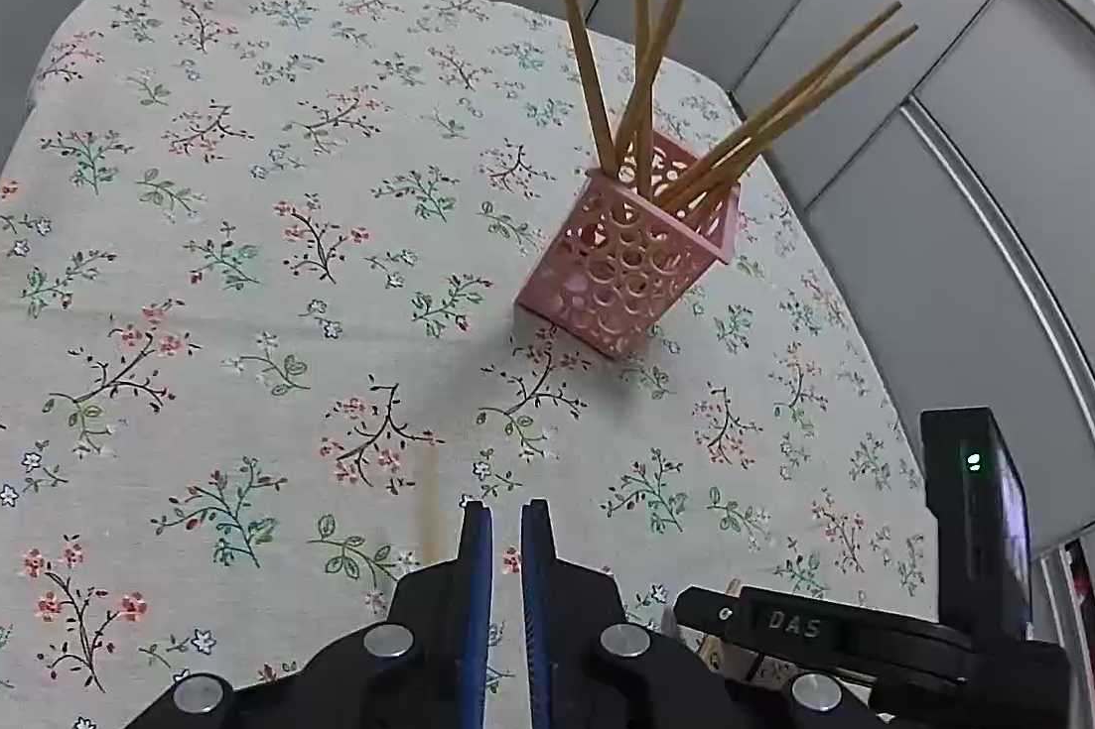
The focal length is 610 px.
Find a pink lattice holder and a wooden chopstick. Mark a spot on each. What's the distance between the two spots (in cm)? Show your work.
Pink lattice holder: at (619, 261), depth ~ 29.2 cm
Wooden chopstick: at (609, 154), depth ~ 24.7 cm
Gap across the image ~ 4.0 cm
Depth gap = 29.2 - 24.7 = 4.5 cm
Distance = sqrt(gap across the image**2 + depth gap**2) = sqrt(4.0**2 + 4.5**2) = 6.0 cm
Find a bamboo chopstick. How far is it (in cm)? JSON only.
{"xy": [708, 163], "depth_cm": 30.1}
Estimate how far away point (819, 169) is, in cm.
102.2
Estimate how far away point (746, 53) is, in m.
1.15
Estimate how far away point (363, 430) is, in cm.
26.6
